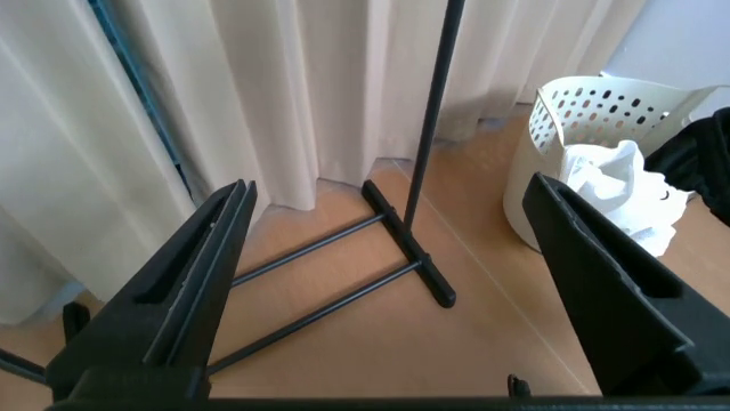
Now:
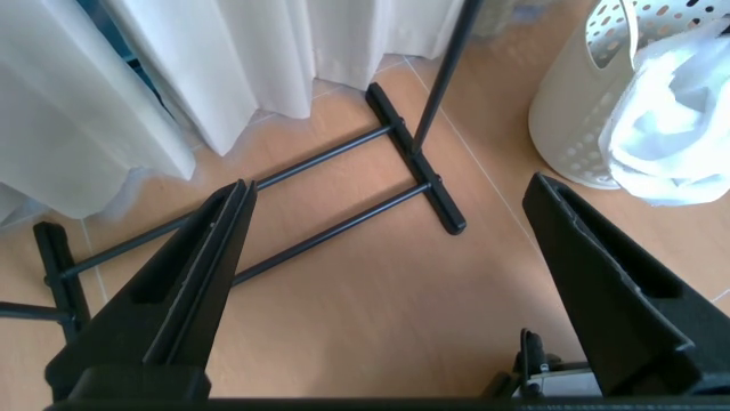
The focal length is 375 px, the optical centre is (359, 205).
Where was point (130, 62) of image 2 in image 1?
[176, 165]
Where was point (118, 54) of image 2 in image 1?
[169, 155]
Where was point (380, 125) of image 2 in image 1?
[374, 213]
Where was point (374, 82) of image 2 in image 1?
[368, 180]
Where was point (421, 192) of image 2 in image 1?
[413, 269]
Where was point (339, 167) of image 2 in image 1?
[339, 250]
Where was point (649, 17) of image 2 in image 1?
[585, 122]
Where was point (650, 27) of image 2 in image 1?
[588, 130]
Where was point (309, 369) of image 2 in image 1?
out of view
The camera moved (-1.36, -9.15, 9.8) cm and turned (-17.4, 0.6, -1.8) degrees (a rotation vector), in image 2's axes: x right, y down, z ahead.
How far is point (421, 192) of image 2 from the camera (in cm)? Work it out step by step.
Match in image 1: (413, 269)
Lens distortion: small
With the camera's turn undone = (413, 269) rotated by (17.4, -0.6, 1.8) degrees = (408, 156)
Disparity in y = 156 - 192 = -36 px
Pixels from centre = 156 - 205 = -49 px
Depth = (focal length * move down - pixels from centre * move ahead) / disparity = (375 * (-9.15) - (-49) * 9.8) / (-36) = (-3431.25 - (-480.2)) / (-36) = -2951.05 / (-36) = 82.0 cm
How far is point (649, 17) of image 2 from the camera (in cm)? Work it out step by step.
Match in image 1: (585, 122)
Lens distortion: small
With the camera's turn undone = (585, 122) rotated by (17.4, -0.6, 1.8) degrees = (611, -1)
Disparity in x = 611 - 649 = -38 px
Pixels from centre = 611 - 359 = 252 px
Depth = (focal length * move right - pixels from centre * move ahead) / disparity = (375 * (-1.36) - 252 * 9.8) / (-38) = (-510 - 2469.6) / (-38) = -2979.6 / (-38) = 78.4 cm
